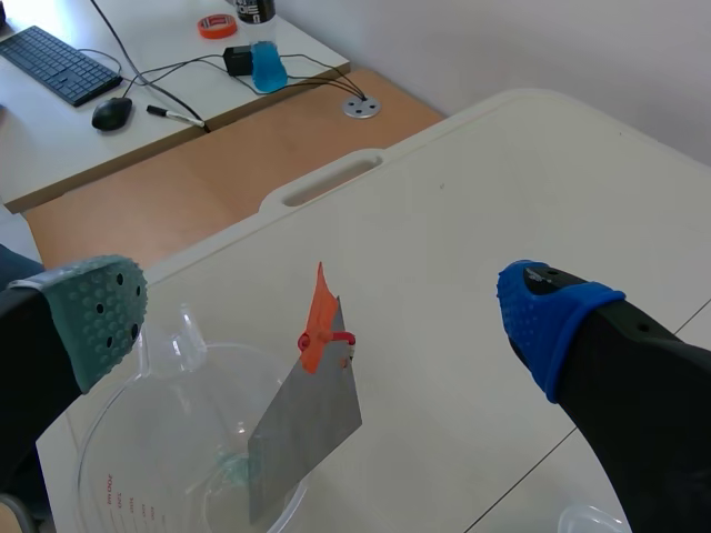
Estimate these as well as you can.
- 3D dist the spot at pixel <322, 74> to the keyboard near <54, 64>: 58.2 centimetres
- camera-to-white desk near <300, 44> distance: 96.5 centimetres
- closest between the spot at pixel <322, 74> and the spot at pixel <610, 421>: The spot at pixel <610, 421>
